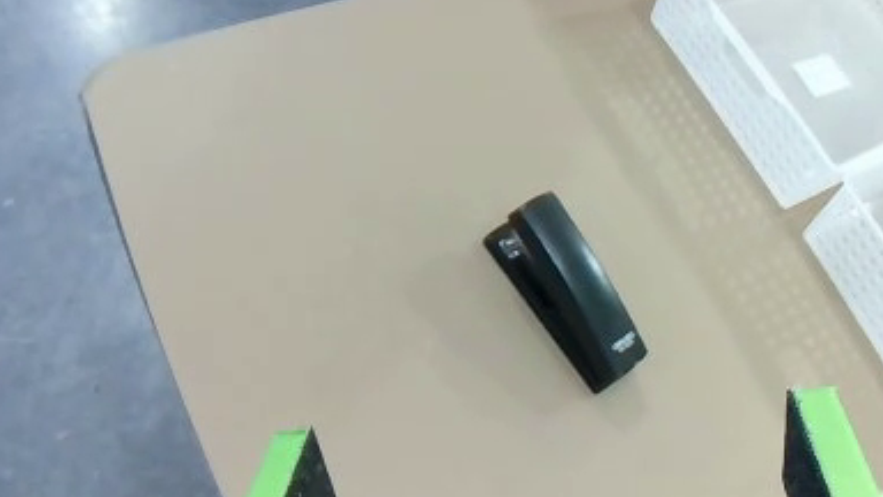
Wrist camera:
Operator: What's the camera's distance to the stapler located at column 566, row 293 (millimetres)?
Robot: 466 millimetres from the camera.
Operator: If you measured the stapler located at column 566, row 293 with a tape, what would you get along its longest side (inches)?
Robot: I'd guess 4.5 inches.
